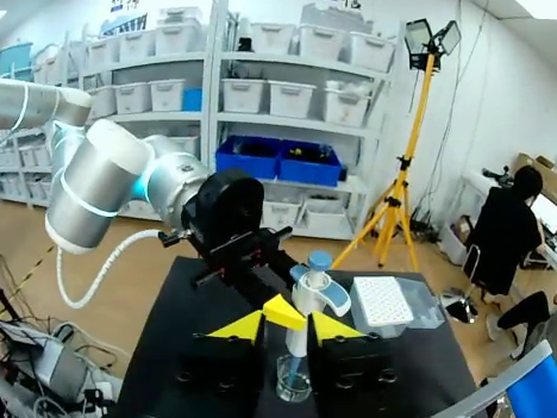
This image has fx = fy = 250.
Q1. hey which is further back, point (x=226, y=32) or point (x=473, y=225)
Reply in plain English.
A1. Point (x=473, y=225) is the more distant one.

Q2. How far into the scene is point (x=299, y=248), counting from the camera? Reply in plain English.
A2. That's 195cm.

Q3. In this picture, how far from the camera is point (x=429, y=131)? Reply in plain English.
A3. Depth: 197cm.

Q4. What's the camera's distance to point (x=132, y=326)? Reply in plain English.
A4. 115cm or so.

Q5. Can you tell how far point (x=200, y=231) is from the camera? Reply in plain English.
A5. 26cm, roughly.

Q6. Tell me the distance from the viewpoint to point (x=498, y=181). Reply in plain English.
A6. 159cm from the camera.

